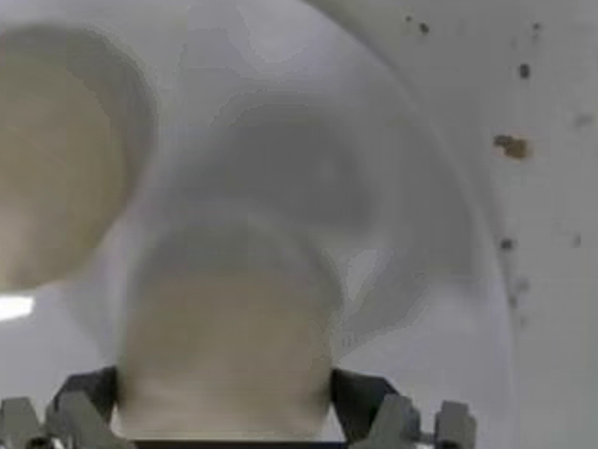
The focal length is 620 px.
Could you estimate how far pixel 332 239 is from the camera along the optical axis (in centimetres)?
24.1

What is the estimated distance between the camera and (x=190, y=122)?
0.735 feet

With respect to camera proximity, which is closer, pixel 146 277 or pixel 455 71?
pixel 146 277

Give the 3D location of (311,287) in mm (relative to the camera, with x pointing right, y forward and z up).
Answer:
(4, 242, -24)

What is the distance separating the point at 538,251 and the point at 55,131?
0.192 metres

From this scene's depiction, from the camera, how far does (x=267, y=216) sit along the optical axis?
0.775 feet

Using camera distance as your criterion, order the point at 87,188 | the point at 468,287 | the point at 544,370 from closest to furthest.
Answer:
1. the point at 87,188
2. the point at 468,287
3. the point at 544,370

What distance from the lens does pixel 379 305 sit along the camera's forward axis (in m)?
0.246

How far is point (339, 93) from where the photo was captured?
226 mm

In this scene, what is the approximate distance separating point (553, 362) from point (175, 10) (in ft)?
0.667

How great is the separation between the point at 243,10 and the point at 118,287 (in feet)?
0.358

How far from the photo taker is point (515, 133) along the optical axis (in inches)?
10.25

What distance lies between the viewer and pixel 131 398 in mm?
215

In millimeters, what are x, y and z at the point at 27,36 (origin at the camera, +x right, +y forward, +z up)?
(-94, 204, 65)

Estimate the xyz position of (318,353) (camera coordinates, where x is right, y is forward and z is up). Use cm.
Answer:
(0.6, 23.1, -4.7)

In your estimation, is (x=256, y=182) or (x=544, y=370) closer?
(x=256, y=182)

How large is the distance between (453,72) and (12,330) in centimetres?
19.6

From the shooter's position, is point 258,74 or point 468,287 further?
point 468,287

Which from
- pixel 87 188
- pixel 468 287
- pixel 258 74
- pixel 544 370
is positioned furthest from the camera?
pixel 544 370

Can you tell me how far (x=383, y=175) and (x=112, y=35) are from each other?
11.0cm

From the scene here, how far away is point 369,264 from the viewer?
0.800 feet

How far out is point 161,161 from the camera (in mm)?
225

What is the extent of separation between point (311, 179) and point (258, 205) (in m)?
0.022
